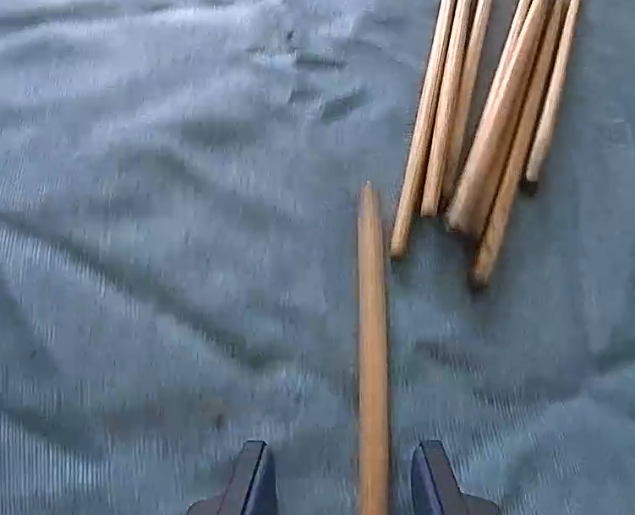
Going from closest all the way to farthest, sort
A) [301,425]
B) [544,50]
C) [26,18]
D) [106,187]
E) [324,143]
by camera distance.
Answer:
[301,425] < [106,187] < [324,143] < [26,18] < [544,50]

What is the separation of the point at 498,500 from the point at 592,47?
0.822ft

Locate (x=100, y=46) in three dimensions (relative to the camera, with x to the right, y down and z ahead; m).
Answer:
(-0.092, -0.092, 0.194)

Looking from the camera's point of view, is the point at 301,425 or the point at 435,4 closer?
the point at 301,425

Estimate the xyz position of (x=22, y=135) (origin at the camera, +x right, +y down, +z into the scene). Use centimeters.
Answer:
(-10.8, -4.8, 16.6)

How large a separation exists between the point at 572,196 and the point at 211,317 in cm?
14.3

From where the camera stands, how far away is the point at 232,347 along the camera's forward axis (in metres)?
0.139

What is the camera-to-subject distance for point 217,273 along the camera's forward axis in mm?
150

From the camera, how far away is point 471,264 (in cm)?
16.3

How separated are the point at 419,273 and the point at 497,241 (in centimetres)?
2.9

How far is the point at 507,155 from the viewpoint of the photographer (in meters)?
0.184

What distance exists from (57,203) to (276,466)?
0.108 m

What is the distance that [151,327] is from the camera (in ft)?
0.456

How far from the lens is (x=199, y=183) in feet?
0.540

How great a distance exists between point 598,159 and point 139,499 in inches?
8.50

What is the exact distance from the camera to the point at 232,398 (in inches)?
5.21

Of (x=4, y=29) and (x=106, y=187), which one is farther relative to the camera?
(x=4, y=29)

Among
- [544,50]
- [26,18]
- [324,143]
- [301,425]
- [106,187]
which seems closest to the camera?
[301,425]

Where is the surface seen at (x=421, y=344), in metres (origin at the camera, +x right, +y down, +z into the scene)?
(0.030, 0.025, 0.147)

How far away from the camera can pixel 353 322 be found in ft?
0.485

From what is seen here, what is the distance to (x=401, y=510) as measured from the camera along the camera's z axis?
0.123 metres
